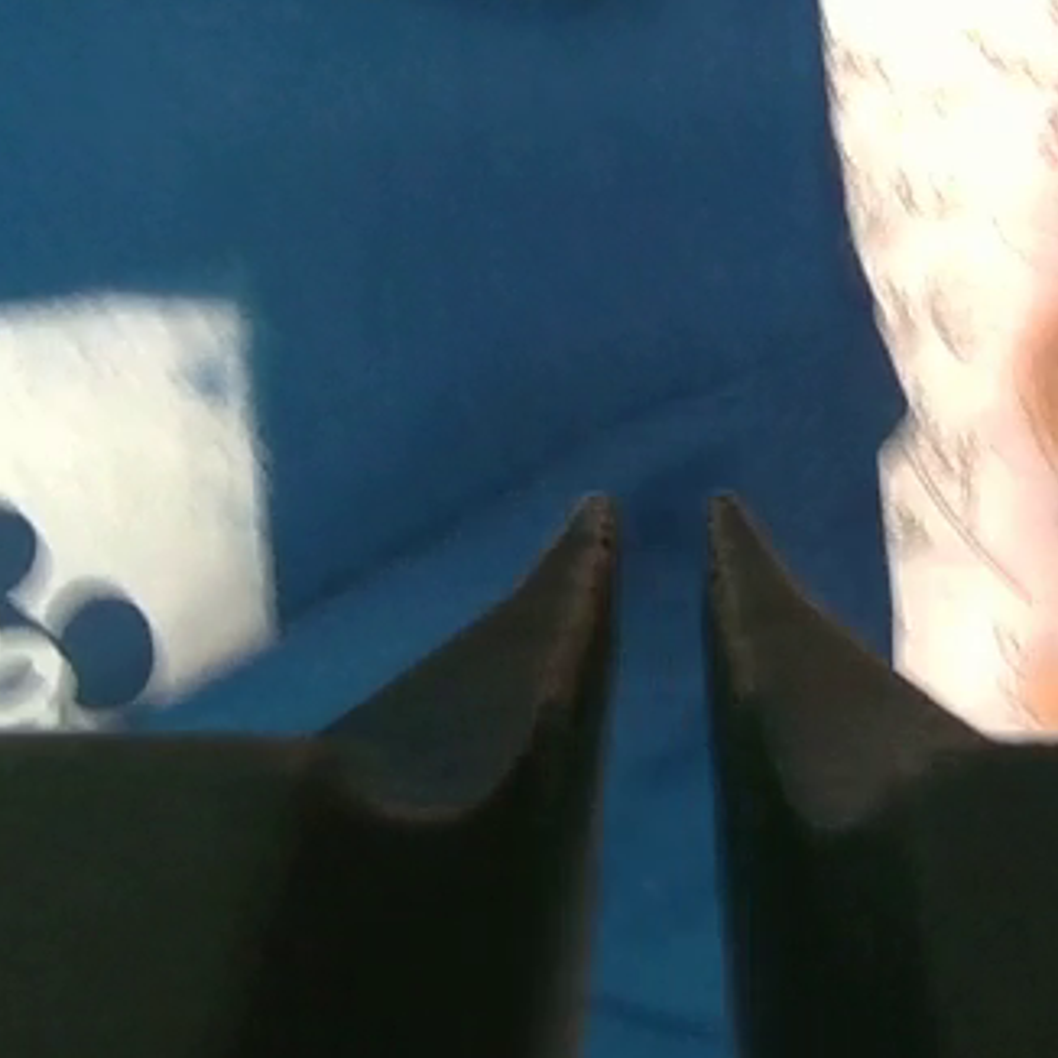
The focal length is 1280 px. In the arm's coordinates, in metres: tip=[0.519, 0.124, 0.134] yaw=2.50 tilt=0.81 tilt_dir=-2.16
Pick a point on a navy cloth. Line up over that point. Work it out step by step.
Navy cloth: pixel (238, 154)
Where the gripper would land: (697, 410)
Gap right in the image ≈ -0.094 m
Gap up in the image ≈ 0.053 m
Image right, in the arm's axes = (cos(yaw), sin(yaw)) = (cos(2.50), sin(2.50)) = (-0.801, 0.598)
Image up, in the arm's axes = (-sin(yaw), cos(yaw)) = (-0.598, -0.801)
Move = gap right * image right + gap up * image up = -0.094 * (-0.801, 0.598) + 0.053 * (-0.598, -0.801) = (0.044, -0.099) m
New position = tip + move = (0.519, 0.124) + (0.044, -0.099) = (0.563, 0.025) m
Length of the move = sqrt(0.044^2 + (-0.099)^2) = 0.108 m
Lined up already (within 0.02 m)? 0.108 >= 0.02, so no
